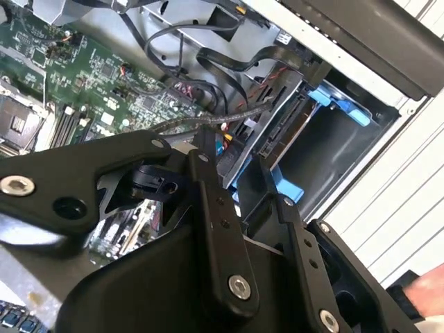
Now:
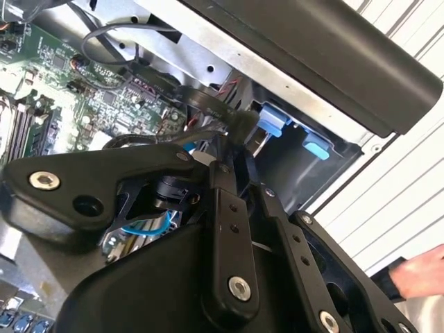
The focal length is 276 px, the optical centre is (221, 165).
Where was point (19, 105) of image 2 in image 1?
[67, 108]
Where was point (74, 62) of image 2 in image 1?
[124, 69]
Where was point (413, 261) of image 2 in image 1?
[426, 277]
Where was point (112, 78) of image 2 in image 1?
[153, 84]
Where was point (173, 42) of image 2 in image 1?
[226, 41]
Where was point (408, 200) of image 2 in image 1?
[422, 200]
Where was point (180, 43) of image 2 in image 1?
[232, 41]
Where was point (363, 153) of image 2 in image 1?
[400, 116]
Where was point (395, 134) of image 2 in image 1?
[426, 97]
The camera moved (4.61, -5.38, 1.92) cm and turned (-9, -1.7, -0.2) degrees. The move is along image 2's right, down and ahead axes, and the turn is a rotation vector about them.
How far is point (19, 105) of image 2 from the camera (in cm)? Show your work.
Match in image 1: (67, 108)
Lens distortion: small
Without the rotation = (67, 108) rotated by (9, 1.7, 0.2) degrees = (71, 62)
Parallax in x = 71 − 19 = 52 px
Pixels from centre = 71 − 221 = -150 px
Depth = (focal length × move right − pixels from centre × move ahead) / parallax = (276 × 4.61 − (-150) × 1.92) / 52 = (1272.36 − (-288)) / 52 = 1560.36 / 52 = 30.0 cm
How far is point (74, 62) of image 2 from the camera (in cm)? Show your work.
Match in image 1: (124, 69)
Lens distortion: small
Without the rotation = (124, 69) rotated by (9, 1.7, 0.2) degrees = (127, 18)
Parallax in x = 127 − 74 = 53 px
Pixels from centre = 127 − 221 = -94 px
Depth = (focal length × move right − pixels from centre × move ahead) / parallax = (276 × 4.61 − (-94) × 1.92) / 53 = (1272.36 − (-180.48)) / 53 = 1452.84 / 53 = 27.4 cm
